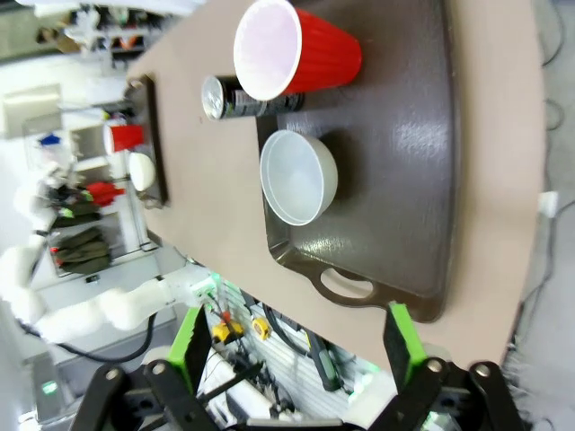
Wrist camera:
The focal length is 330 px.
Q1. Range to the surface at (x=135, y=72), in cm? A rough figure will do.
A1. 89 cm

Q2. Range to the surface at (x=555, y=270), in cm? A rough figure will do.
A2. 89 cm

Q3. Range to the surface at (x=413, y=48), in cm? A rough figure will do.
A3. 27 cm

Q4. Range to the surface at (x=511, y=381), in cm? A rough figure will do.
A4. 108 cm

